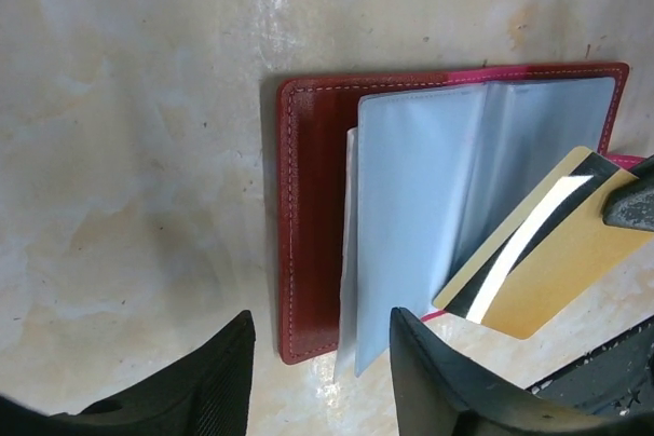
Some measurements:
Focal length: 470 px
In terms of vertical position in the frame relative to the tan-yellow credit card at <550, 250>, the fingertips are further down.
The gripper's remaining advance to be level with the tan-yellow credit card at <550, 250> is 4 cm.
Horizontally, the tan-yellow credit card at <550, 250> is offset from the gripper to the right.
